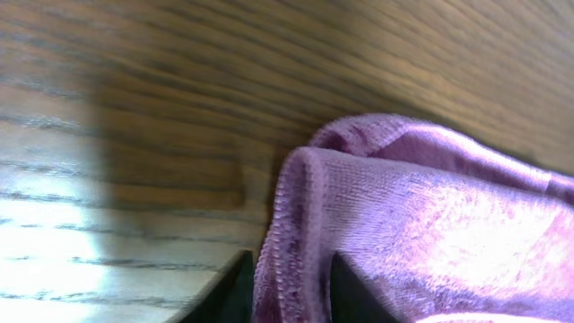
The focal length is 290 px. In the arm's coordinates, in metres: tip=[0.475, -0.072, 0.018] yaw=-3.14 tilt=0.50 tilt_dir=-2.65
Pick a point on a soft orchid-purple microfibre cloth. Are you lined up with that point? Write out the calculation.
Soft orchid-purple microfibre cloth: pixel (443, 218)
Spot straight below the gripper: (278, 255)
Error right in the picture ~ 0.084 m
Error up in the picture ~ -0.002 m
Picture right, in the arm's axes = (cos(yaw), sin(yaw)) = (cos(-3.14), sin(-3.14)) = (-1.000, -0.002)
Picture up, in the arm's axes = (-sin(yaw), cos(yaw)) = (0.002, -1.000)
Move = error right * picture right + error up * picture up = 0.084 * (-1.000, -0.002) + (-0.002) * (0.002, -1.000) = (-0.084, 0.002) m
New position = tip + move = (0.475, -0.072) + (-0.084, 0.002) = (0.391, -0.070) m
Distance to move = sqrt((-0.084)**2 + 0.002**2) = 0.084 m
Lined up (within 0.02 m)? 0.084 >= 0.02, so no
